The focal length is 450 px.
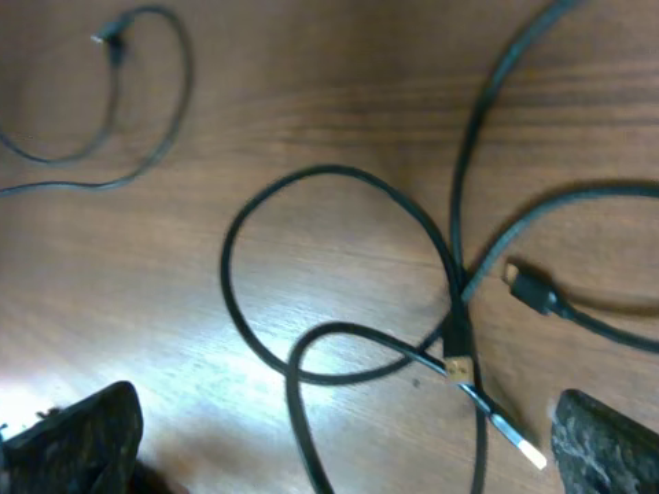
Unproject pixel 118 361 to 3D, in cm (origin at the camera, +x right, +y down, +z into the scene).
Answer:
(-22.6, 12.4, 48.9)

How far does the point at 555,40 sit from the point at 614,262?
10.9cm

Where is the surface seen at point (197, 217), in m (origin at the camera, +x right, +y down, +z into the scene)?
(-0.115, -0.026, 0.394)

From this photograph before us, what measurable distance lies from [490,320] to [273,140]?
0.655 feet

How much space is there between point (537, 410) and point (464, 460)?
0.052 metres

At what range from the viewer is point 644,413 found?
0.186 metres

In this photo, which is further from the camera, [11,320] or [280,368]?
[11,320]

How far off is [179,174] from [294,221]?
0.152 meters

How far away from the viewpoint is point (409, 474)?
26.1 cm

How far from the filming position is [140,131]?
455mm

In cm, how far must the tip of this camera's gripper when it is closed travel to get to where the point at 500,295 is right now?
15.6

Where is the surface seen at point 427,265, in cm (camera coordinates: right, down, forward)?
(5.6, 1.1, 25.2)

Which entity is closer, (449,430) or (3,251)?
(449,430)

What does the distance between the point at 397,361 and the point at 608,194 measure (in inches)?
5.70

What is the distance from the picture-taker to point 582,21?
20.0 cm

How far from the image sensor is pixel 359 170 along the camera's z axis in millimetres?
282

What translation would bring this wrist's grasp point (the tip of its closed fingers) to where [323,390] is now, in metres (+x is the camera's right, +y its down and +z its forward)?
(-0.008, 0.063, 0.208)

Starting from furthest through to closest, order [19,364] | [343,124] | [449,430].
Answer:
[19,364] > [343,124] > [449,430]

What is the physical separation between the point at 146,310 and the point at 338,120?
0.936 ft

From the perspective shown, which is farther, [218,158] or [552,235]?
[218,158]

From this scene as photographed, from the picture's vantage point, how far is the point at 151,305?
0.444 meters

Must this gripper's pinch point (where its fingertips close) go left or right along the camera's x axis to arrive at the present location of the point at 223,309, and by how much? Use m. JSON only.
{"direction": "left", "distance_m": 0.091}

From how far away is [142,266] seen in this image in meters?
0.455

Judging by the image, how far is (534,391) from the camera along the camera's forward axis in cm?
21.5

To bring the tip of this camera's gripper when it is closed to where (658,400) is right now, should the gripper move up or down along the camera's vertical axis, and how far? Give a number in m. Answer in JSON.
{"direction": "down", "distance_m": 0.031}

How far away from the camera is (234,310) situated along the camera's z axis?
1.189 ft

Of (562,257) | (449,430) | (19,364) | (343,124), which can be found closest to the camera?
(562,257)
